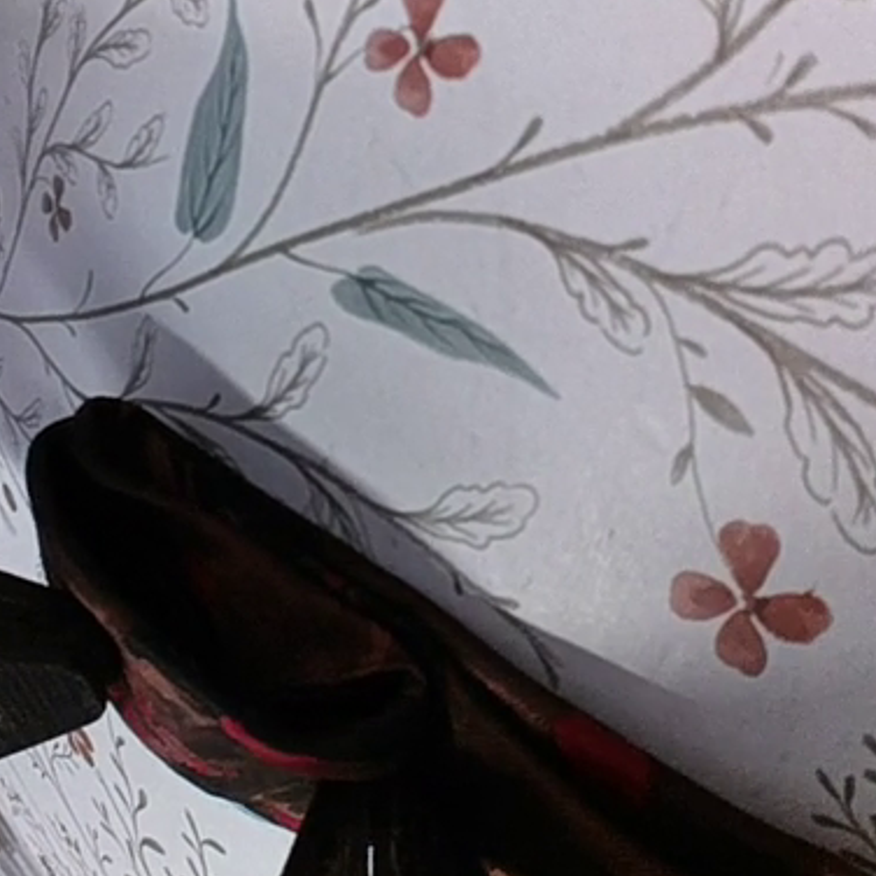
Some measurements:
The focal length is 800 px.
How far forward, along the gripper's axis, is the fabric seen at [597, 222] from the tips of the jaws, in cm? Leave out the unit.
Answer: 0.5
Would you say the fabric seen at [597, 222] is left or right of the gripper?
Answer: right
